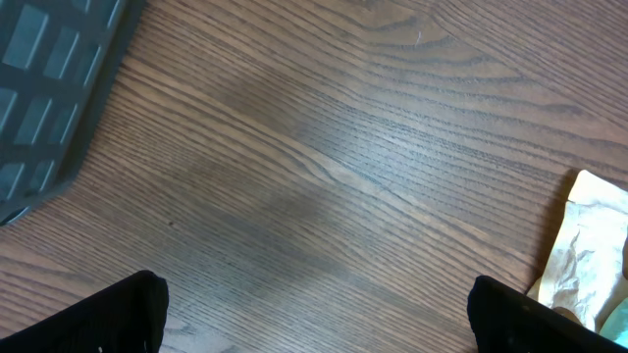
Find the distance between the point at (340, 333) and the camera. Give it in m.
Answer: roughly 0.248 metres
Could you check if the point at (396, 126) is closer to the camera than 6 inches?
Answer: nope
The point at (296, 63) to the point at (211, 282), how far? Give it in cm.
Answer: roughly 17.7 centimetres
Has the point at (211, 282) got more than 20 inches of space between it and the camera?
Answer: nope
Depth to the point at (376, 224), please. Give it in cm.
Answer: roughly 24.4 centimetres
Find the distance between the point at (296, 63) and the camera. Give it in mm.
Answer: roughly 234 millimetres
